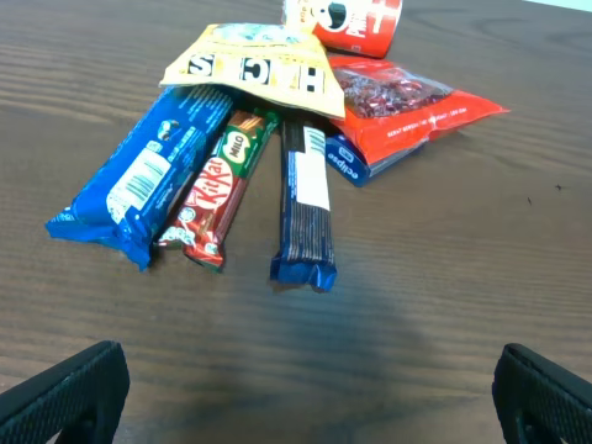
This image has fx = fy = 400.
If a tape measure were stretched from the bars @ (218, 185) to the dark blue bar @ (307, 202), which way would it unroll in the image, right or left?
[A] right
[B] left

[A] right

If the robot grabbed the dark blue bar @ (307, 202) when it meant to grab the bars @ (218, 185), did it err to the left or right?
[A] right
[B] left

[A] right

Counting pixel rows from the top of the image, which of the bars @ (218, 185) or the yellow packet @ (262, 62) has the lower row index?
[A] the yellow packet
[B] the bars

[A] the yellow packet

